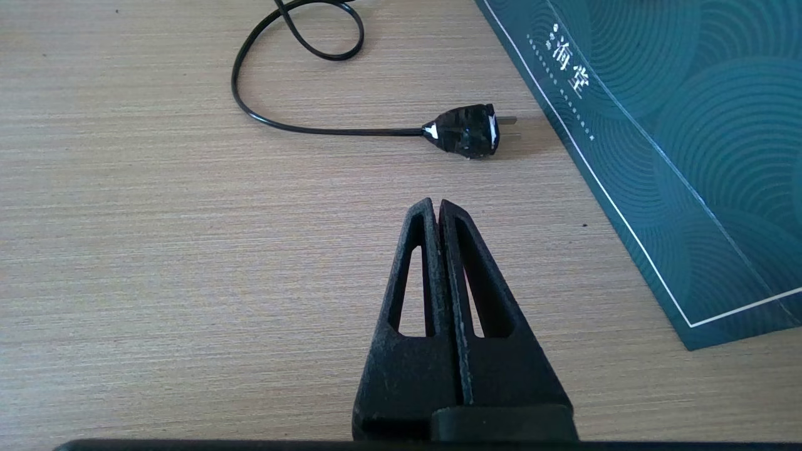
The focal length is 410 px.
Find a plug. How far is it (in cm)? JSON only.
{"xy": [463, 133], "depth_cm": 22.9}
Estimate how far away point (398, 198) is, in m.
0.23
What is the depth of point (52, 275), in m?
0.21
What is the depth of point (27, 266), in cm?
20.7
